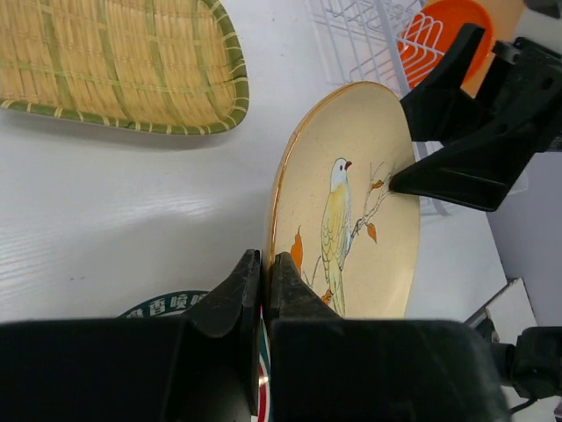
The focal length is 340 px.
**Question:** How far back from the point at (335, 243) is the point at (106, 92) along the optical axis?
A. 0.04 metres
B. 0.18 metres
C. 0.09 metres
D. 0.38 metres
**Answer:** C. 0.09 metres

**Question:** How far back from the point at (246, 369) is the point at (409, 205) along the optical axis?
A. 0.80 metres
B. 0.37 metres
C. 0.18 metres
**Answer:** C. 0.18 metres

**Question:** How far back from the point at (41, 69) is the point at (150, 75) along the optical axis?
A. 0.23 metres
B. 0.07 metres
C. 0.15 metres
D. 0.10 metres
**Answer:** B. 0.07 metres

